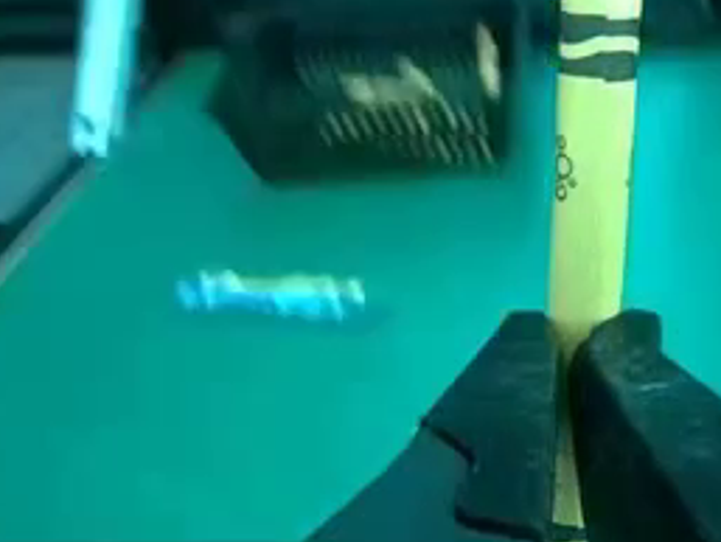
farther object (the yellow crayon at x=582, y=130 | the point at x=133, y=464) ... point at x=133, y=464
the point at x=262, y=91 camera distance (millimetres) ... 500
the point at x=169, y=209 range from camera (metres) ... 0.49
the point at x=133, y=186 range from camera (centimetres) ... 51
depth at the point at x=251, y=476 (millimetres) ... 349
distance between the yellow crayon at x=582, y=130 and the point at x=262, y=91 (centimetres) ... 42
